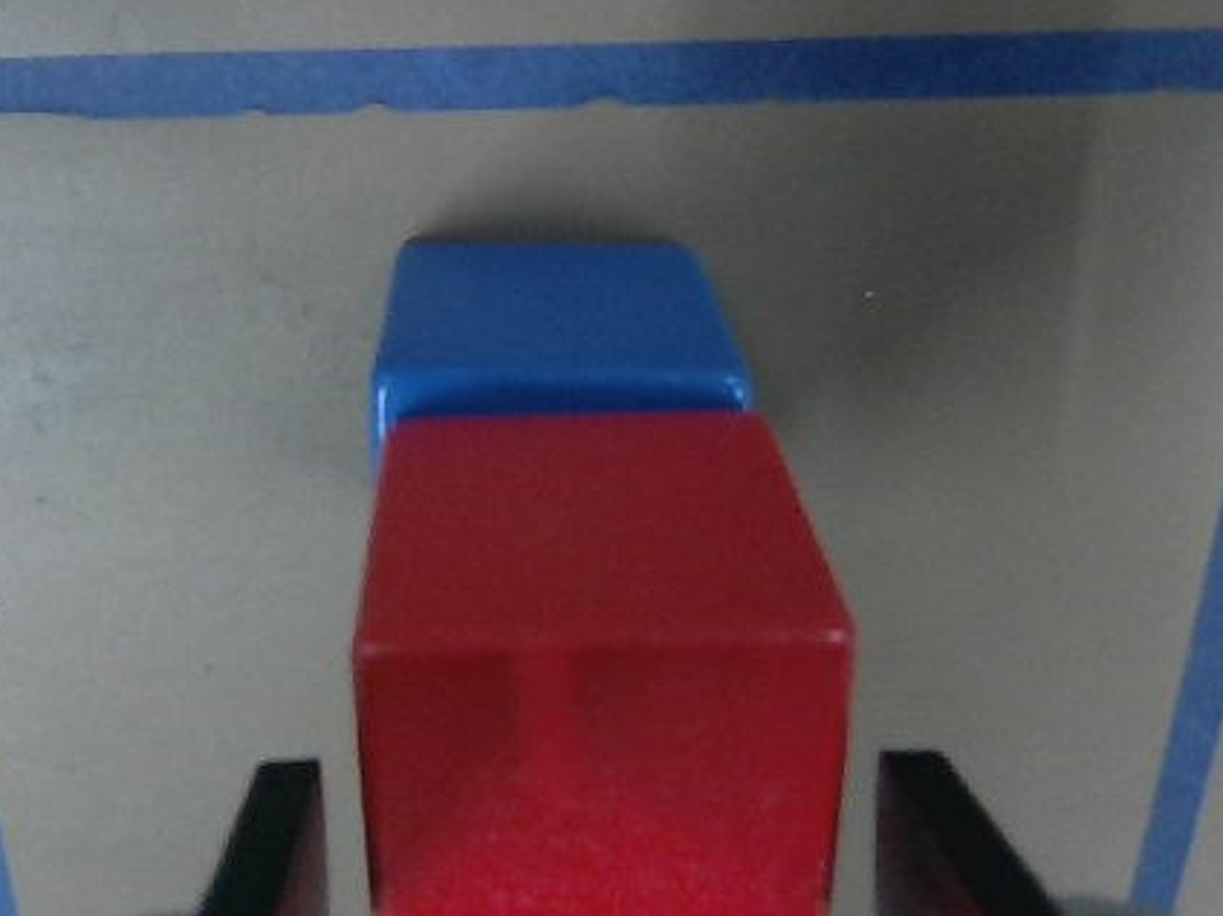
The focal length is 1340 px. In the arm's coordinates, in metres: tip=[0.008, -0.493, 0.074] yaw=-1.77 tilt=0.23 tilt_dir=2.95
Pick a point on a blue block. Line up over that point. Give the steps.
Blue block: pixel (495, 327)
Going straight down, the gripper lands at: (596, 819)
Gap right in the picture ~ -0.011 m
Gap up in the picture ~ 0.047 m
Picture right, in the arm's axes = (cos(yaw), sin(yaw)) = (cos(-1.77), sin(-1.77)) = (-0.198, -0.980)
Picture up, in the arm's axes = (-sin(yaw), cos(yaw)) = (0.980, -0.198)
Move = gap right * picture right + gap up * picture up = -0.011 * (-0.198, -0.980) + 0.047 * (0.980, -0.198) = (0.048, 0.001) m
New position = tip + move = (0.008, -0.493) + (0.048, 0.001) = (0.056, -0.492) m
Length of the move = sqrt(0.048**2 + 0.001**2) = 0.048 m
Lined up to begin with (within 0.02 m)? 0.048 >= 0.02, so no
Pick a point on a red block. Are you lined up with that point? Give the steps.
Red block: pixel (602, 625)
Going straight down, the gripper lands at: (596, 819)
Gap right in the picture ~ -0.001 m
Gap up in the picture ~ 0.036 m
Picture right, in the arm's axes = (cos(yaw), sin(yaw)) = (cos(-1.77), sin(-1.77)) = (-0.198, -0.980)
Picture up, in the arm's axes = (-sin(yaw), cos(yaw)) = (0.980, -0.198)
Move = gap right * picture right + gap up * picture up = -0.001 * (-0.198, -0.980) + 0.036 * (0.980, -0.198) = (0.035, -0.006) m
New position = tip + move = (0.008, -0.493) + (0.035, -0.006) = (0.043, -0.499) m
Length of the move = sqrt(0.035**2 + (-0.006)**2) = 0.036 m
Lined up (within 0.02 m)? 0.036 >= 0.02, so no
